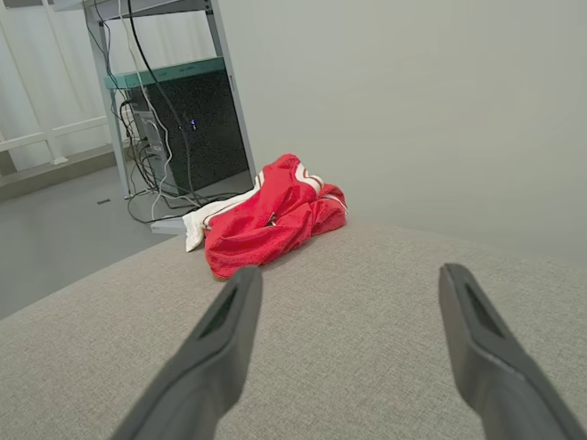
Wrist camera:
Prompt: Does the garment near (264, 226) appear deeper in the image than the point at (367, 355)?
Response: Yes

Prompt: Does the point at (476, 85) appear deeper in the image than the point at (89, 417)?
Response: Yes

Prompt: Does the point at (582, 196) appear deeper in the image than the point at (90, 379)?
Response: Yes

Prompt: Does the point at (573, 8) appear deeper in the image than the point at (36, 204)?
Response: No

